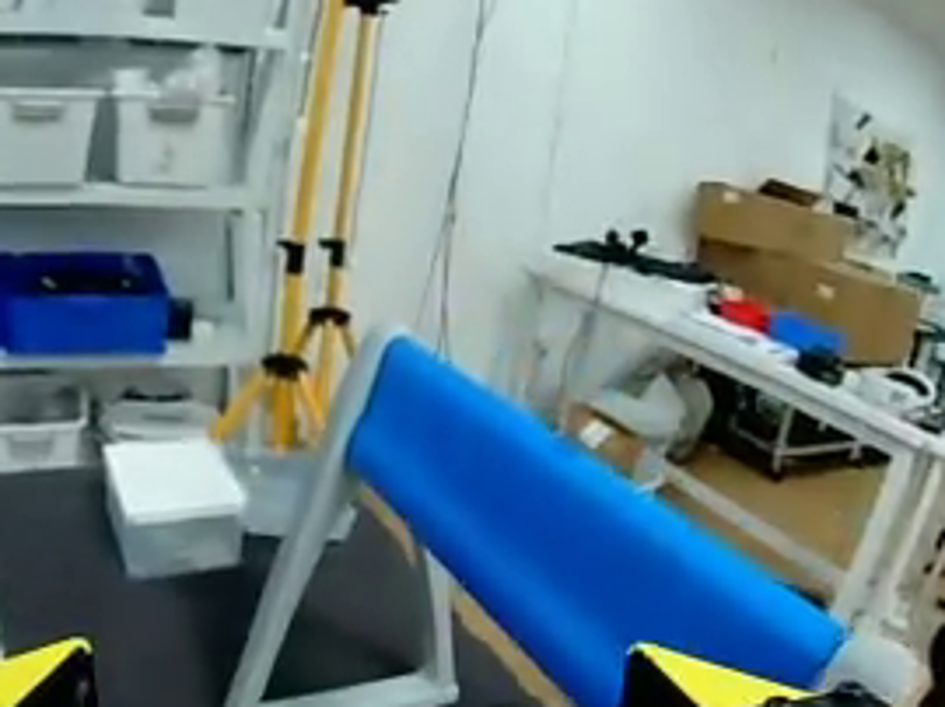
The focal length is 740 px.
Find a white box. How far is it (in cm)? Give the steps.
Pixel: (176, 495)
Edge pixels: (109, 514), (241, 499)
Apparent size = √((241 - 109)² + (514 - 499)²) = 133 px
Real size ≈ 11.0 cm
Distance from the camera = focal length × real size / apparent size = 740 × 11.0 / 133 = 61.2 cm
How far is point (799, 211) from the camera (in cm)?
295.0
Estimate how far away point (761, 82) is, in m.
3.07
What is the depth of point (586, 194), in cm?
287.3
